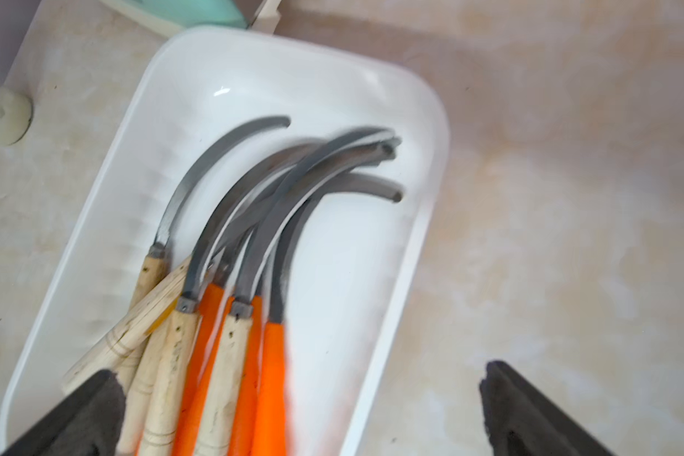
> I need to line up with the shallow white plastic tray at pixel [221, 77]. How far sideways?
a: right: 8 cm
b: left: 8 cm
b
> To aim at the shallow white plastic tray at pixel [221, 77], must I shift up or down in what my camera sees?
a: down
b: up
b
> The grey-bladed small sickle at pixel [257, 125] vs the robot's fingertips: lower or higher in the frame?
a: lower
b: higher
b
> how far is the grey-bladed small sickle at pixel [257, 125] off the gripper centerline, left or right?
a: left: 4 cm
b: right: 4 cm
a
